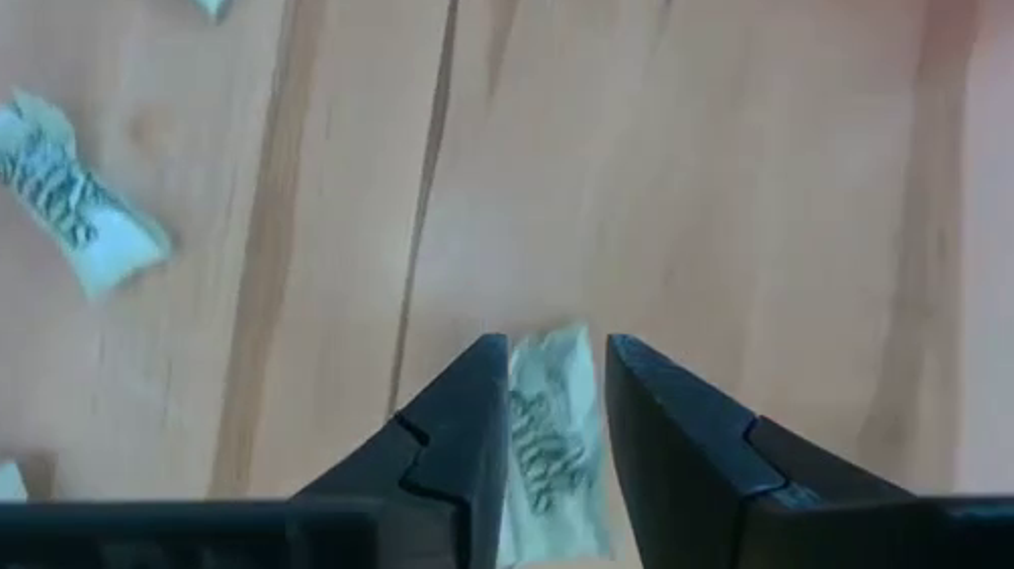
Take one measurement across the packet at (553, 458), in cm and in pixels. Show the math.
Real size ≈ 5.8 cm
Endpoints: (553, 329), (553, 559)
Size in the image = 559 − 329 = 230 px
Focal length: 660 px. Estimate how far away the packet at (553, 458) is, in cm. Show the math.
Distance = focal length × real size / size in the image = 660 × 5.8 / 230 = 16.6 cm
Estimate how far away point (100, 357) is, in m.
0.173
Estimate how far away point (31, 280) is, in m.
0.175
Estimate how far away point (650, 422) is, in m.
0.081
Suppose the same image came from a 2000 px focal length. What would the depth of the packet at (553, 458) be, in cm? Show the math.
Distance = focal length × real size / size in the image = 2000 × 5.8 / 230 = 50.4 cm
